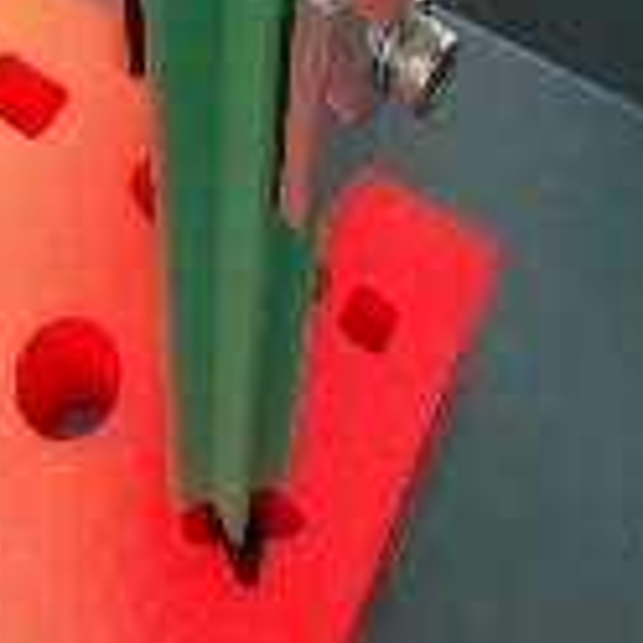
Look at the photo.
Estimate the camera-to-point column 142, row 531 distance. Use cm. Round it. 24 cm
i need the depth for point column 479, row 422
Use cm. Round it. 33 cm
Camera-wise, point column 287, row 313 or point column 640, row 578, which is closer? point column 287, row 313
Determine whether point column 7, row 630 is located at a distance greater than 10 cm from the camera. yes
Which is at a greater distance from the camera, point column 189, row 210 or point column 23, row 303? point column 23, row 303
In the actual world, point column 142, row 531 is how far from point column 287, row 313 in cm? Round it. 10 cm
